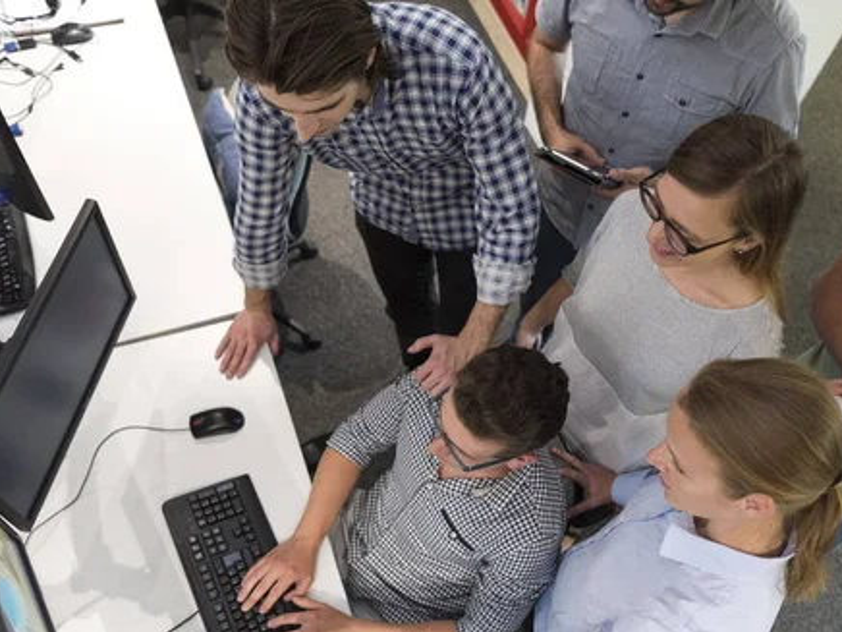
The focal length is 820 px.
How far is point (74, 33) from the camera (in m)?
2.29
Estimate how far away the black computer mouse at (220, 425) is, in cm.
168.8
